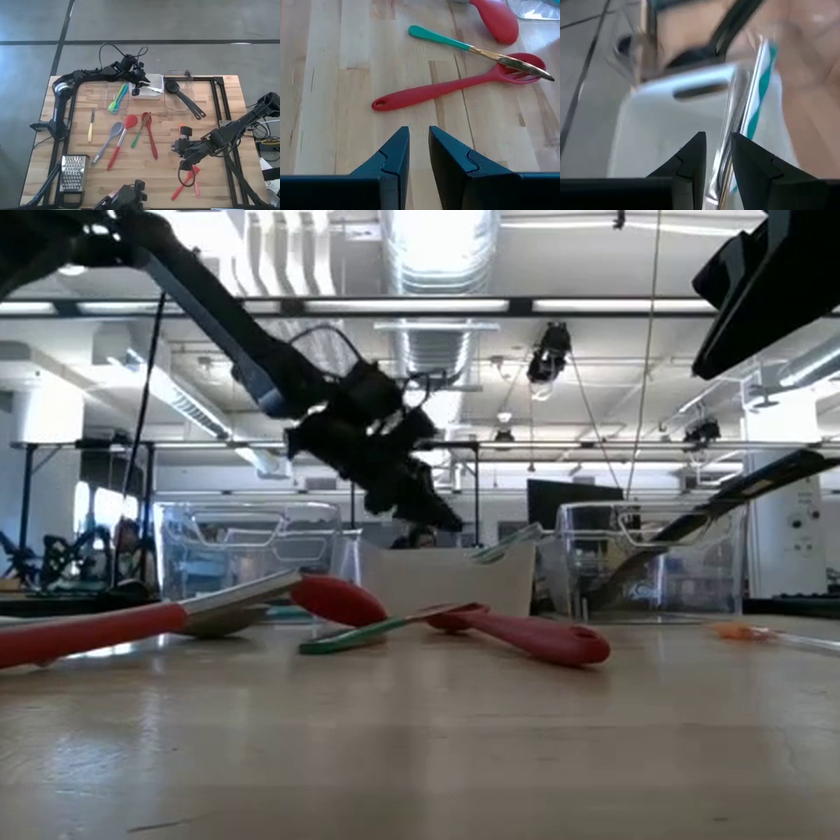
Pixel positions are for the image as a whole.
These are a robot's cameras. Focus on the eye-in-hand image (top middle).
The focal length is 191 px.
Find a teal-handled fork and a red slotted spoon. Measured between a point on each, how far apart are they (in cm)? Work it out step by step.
Teal-handled fork: at (475, 50), depth ~ 29.3 cm
Red slotted spoon: at (452, 87), depth ~ 26.5 cm
Difference across the image ~ 7.4 cm
Depth difference = 29.3 - 26.5 = 2.8 cm
Total distance = sqrt(difference across the image**2 + depth difference**2) = sqrt(7.4**2 + 2.8**2) = 7.9 cm
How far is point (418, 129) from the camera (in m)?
0.250
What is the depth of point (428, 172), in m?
0.232
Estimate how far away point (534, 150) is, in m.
0.260
